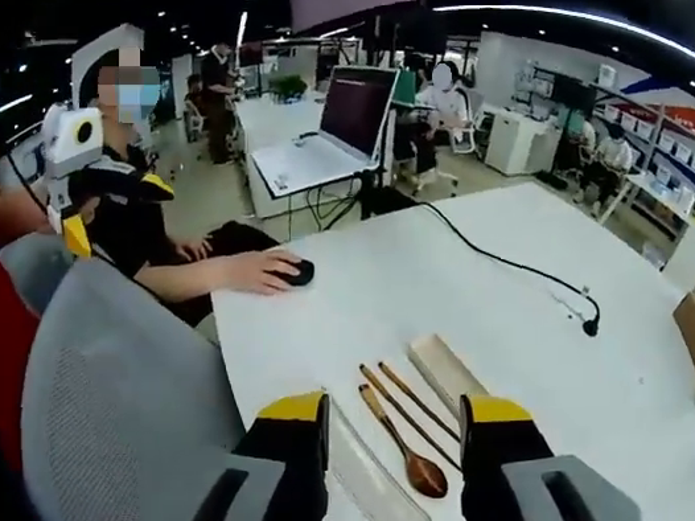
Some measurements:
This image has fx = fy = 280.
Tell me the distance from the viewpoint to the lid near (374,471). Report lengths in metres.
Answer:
0.267
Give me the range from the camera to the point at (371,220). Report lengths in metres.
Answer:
0.706
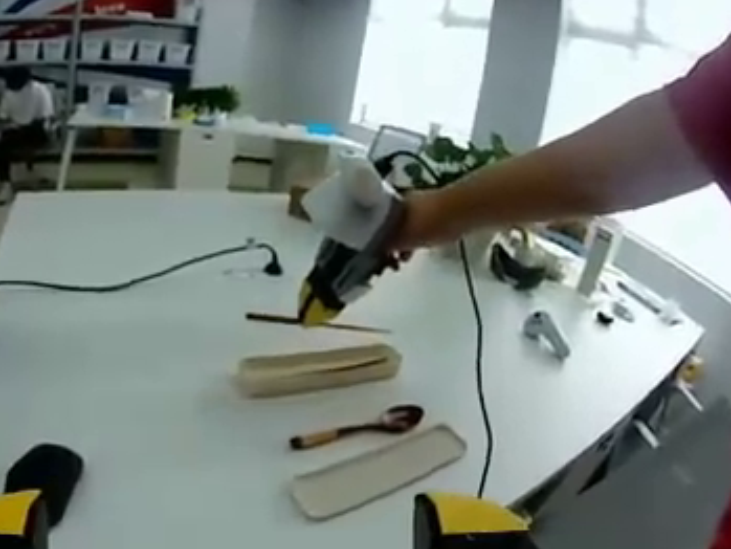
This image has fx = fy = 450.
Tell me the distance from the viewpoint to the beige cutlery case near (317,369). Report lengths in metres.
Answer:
0.588
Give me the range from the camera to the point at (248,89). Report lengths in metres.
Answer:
5.441
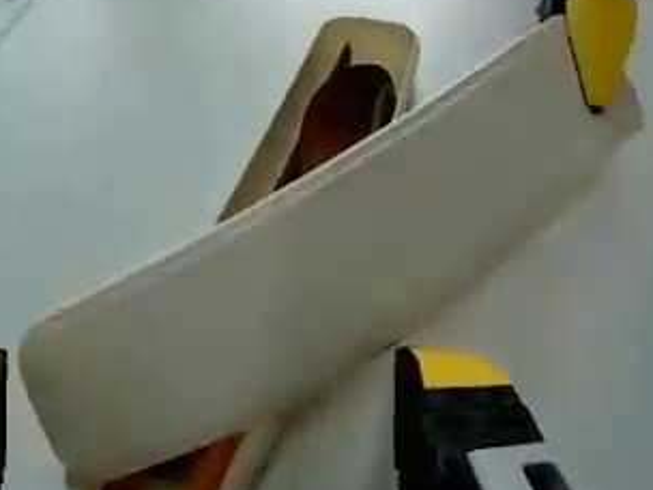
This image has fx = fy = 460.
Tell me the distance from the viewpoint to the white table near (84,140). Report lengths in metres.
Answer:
0.216
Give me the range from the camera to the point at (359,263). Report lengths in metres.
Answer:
0.135
